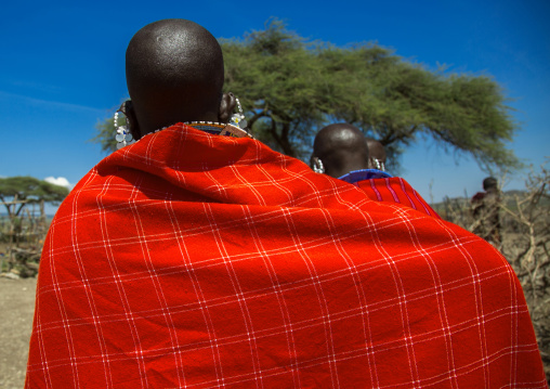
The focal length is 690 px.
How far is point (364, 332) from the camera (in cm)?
101.7
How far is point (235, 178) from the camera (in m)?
1.059
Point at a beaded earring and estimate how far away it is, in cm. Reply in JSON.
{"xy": [122, 133], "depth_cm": 112.3}
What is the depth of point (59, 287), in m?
0.999
